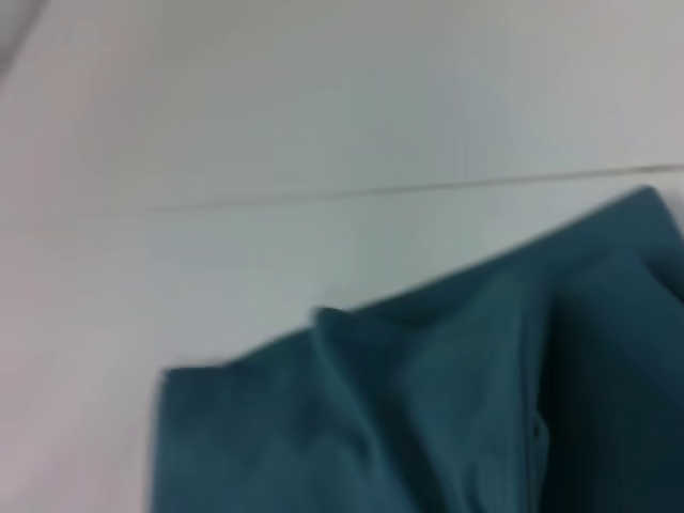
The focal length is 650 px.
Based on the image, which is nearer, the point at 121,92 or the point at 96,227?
the point at 96,227

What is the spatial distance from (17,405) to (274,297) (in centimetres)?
20.6

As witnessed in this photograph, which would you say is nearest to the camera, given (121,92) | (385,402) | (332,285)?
(385,402)

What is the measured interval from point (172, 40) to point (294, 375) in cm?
39.4

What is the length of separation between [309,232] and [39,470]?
221 millimetres

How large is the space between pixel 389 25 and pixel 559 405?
0.30 metres

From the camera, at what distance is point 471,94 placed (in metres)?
0.38

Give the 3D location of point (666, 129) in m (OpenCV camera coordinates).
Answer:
(0.151, -0.062, 0.311)

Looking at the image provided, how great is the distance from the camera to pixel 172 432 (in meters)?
0.35

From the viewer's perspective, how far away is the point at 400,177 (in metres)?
0.38

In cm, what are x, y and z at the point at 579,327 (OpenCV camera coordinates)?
(9.7, 2.9, 27.5)

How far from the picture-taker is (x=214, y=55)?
0.55 metres

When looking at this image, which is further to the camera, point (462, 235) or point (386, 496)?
point (462, 235)

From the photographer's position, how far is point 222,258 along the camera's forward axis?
0.41 metres

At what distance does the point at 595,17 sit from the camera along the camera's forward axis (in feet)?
1.20

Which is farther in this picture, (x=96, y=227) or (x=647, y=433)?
(x=96, y=227)

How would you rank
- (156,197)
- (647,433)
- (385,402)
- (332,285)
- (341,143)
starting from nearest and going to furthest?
(647,433) → (385,402) → (332,285) → (341,143) → (156,197)

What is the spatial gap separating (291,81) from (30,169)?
0.29 meters

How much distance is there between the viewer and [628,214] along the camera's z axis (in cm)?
29.3

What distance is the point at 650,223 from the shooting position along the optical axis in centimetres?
28.6

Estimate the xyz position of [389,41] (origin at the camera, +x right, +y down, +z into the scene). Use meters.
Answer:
(0.028, -0.150, 0.446)

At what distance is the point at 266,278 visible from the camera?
15.23 inches

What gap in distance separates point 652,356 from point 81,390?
1.097 feet
